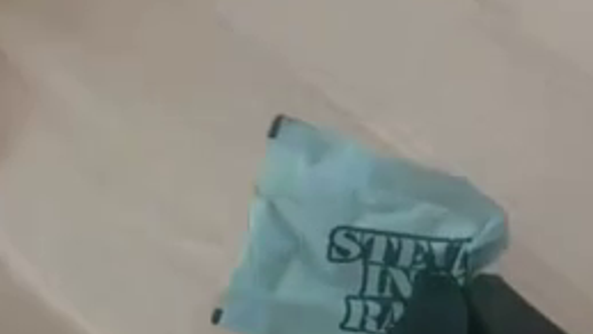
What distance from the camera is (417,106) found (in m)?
0.199

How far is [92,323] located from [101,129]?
0.054 meters

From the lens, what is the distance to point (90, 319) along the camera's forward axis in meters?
0.209

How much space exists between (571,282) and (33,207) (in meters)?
0.149

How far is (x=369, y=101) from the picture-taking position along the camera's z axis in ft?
0.663

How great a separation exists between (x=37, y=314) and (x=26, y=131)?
0.052 m

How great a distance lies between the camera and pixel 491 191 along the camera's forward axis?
192mm

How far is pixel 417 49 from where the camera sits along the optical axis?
0.662 feet

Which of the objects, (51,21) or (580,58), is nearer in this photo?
(580,58)

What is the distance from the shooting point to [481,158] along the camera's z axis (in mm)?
194

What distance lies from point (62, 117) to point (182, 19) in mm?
44

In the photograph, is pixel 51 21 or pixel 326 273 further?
pixel 51 21

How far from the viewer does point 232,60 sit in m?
0.211

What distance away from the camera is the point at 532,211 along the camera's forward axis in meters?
0.189

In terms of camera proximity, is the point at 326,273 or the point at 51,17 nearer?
the point at 326,273

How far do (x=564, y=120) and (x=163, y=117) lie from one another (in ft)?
0.360

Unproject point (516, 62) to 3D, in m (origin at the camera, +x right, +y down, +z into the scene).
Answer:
(0.059, -0.028, 0.196)

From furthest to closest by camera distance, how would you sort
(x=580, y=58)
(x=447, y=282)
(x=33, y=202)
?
1. (x=33, y=202)
2. (x=580, y=58)
3. (x=447, y=282)

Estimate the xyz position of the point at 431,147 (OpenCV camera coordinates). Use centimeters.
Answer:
(3.7, -0.5, 19.7)

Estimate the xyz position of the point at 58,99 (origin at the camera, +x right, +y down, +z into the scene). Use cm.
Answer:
(-6.7, -1.9, 22.0)

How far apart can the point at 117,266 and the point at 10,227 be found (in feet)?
0.111

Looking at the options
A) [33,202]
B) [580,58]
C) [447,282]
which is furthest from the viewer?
[33,202]

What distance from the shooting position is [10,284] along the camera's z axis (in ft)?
0.704
